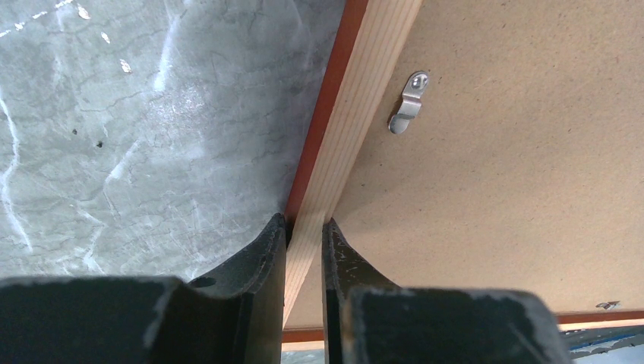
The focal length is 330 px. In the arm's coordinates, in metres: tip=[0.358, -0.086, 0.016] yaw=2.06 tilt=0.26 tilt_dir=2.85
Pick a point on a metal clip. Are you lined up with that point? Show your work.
Metal clip: pixel (419, 80)
Where the gripper would land: (307, 222)
Offset right in the image ~ 0.037 m
Offset up in the image ~ 0.066 m
Image right, in the arm's axes = (cos(yaw), sin(yaw)) = (cos(2.06), sin(2.06)) = (-0.470, 0.883)
Image up, in the arm's axes = (-sin(yaw), cos(yaw)) = (-0.883, -0.470)
Move = offset right * image right + offset up * image up = 0.037 * (-0.470, 0.883) + 0.066 * (-0.883, -0.470) = (-0.076, 0.002) m
New position = tip + move = (0.358, -0.086) + (-0.076, 0.002) = (0.282, -0.084) m
Length of the move = sqrt((-0.076)**2 + 0.002**2) = 0.076 m
Lined up (within 0.02 m)? 0.076 >= 0.02, so no
